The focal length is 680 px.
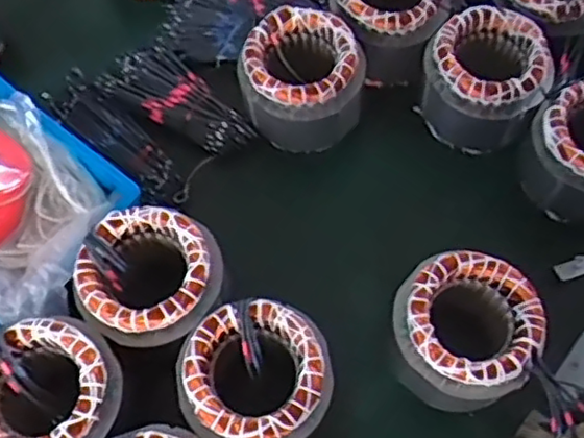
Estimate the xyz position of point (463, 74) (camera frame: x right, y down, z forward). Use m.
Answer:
(0.195, -0.164, 0.774)

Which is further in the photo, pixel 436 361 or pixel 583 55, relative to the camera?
pixel 583 55

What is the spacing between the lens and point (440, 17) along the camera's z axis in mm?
837

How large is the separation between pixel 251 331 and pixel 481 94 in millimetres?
385

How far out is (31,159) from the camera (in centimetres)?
79.6

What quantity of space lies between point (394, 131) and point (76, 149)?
0.423 metres

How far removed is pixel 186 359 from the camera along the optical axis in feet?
2.122

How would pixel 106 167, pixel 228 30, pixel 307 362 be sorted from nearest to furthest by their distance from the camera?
pixel 307 362, pixel 106 167, pixel 228 30

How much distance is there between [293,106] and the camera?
2.612 feet

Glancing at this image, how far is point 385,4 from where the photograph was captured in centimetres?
82.1

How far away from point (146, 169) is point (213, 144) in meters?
0.095

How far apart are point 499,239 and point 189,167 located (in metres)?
0.442

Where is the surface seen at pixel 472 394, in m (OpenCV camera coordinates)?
(0.180, 0.175, 0.678)

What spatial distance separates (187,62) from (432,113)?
0.334 m

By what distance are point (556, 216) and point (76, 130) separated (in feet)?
1.998

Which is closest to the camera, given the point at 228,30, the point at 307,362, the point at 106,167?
the point at 307,362

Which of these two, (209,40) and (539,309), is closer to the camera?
(539,309)

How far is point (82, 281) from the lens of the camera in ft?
2.244

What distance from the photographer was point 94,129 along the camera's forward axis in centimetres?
86.9

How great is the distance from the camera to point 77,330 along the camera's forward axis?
66.6 centimetres

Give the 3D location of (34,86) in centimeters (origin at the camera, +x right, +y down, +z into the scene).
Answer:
(-37.2, -19.2, 99.6)

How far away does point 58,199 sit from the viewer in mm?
789

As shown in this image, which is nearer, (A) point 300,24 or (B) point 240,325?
(B) point 240,325
